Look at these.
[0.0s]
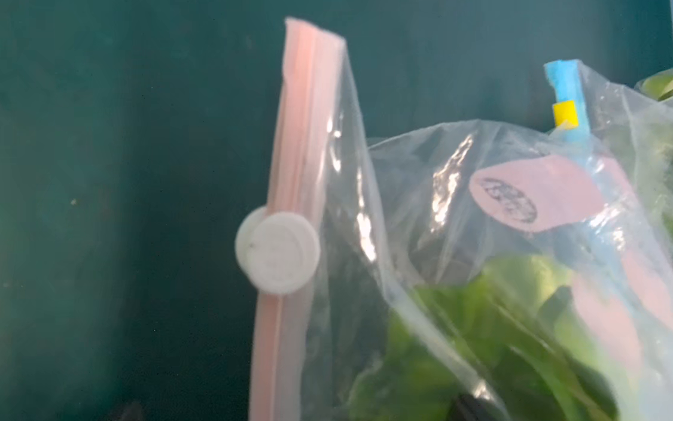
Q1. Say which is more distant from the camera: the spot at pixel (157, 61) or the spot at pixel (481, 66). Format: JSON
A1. {"value": "spot at pixel (481, 66)"}

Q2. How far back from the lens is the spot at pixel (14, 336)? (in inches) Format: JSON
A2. {"value_in": 3.1}

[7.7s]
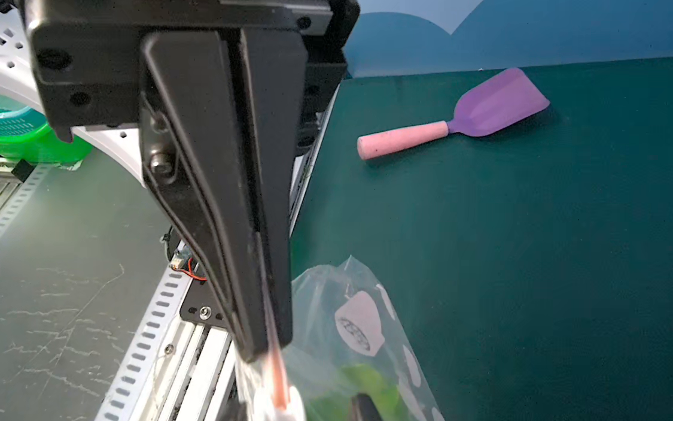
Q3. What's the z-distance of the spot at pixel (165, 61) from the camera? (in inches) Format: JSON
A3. {"value_in": 3.7}

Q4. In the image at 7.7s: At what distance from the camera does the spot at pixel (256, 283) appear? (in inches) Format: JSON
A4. {"value_in": 4.1}

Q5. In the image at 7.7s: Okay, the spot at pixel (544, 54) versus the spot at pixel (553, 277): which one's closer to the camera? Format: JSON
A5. {"value": "spot at pixel (553, 277)"}

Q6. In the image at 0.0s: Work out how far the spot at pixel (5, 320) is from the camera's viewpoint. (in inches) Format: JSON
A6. {"value_in": 3.1}

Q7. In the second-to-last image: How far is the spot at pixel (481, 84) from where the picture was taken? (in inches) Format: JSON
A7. {"value_in": 8.5}

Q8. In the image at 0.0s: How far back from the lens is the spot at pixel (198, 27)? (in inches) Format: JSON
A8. {"value_in": 4.4}

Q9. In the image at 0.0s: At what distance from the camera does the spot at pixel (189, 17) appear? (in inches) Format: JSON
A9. {"value_in": 4.3}

